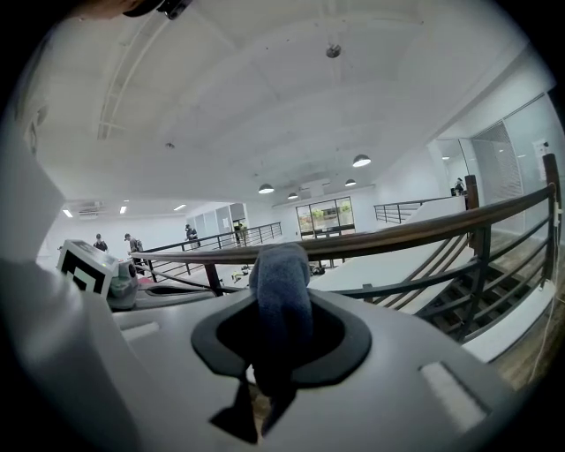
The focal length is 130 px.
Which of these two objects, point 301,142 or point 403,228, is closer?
point 403,228

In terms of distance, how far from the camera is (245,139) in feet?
10.557

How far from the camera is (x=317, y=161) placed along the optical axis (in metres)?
5.152

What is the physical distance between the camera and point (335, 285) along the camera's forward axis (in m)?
1.893

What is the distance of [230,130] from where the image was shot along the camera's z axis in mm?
2755

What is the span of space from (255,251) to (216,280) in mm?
334

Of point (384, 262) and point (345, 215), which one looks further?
point (345, 215)

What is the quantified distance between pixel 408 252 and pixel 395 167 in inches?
136.90

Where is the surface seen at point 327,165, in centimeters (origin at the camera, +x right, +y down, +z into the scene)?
(188.8, -257.1, 551.3)

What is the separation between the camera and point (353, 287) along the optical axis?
1788 mm

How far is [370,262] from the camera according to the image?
5.547 ft

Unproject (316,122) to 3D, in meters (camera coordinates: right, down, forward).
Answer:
(0.818, -2.674, 2.986)

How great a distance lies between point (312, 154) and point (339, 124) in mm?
1598

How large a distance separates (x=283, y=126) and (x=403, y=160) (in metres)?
3.473

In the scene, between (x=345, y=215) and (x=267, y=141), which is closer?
(x=267, y=141)

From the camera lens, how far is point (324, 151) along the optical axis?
4.404m

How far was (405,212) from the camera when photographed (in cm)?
351.1

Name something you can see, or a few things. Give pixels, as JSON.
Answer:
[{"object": "dark blue-grey soft cloth", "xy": [280, 288]}]
